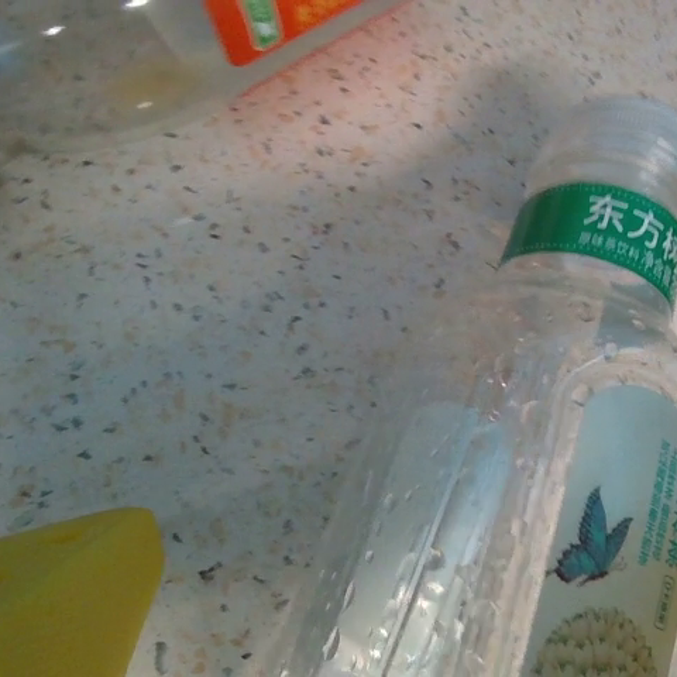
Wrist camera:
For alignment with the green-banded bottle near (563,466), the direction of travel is right.
